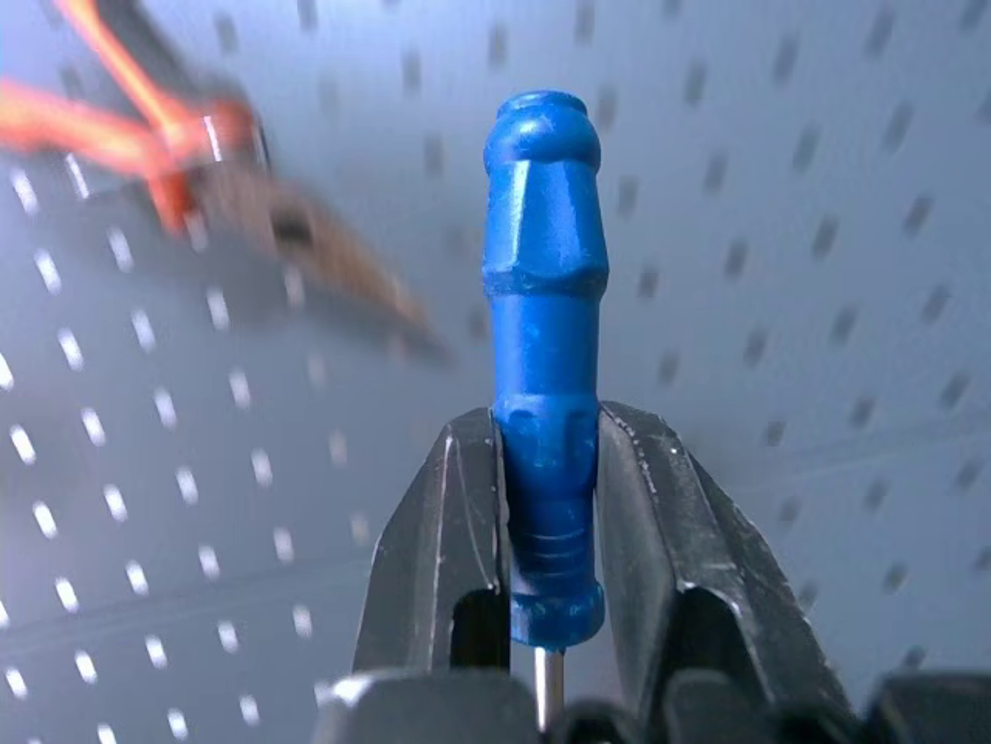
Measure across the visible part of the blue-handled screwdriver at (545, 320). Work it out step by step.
True span ≈ 8.9 cm
Edges: (545, 92), (545, 648)
Apparent span = 648 - 92 = 556 px
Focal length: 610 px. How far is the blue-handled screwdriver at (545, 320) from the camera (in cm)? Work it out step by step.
Depth = focal length · true span / apparent span = 610 · 8.9 / 556 = 9.8 cm
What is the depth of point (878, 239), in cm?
19.0
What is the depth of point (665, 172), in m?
0.186
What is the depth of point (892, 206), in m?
0.188
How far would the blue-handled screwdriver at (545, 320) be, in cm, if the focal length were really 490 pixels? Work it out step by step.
Depth = focal length · true span / apparent span = 490 · 8.9 / 556 = 7.8 cm
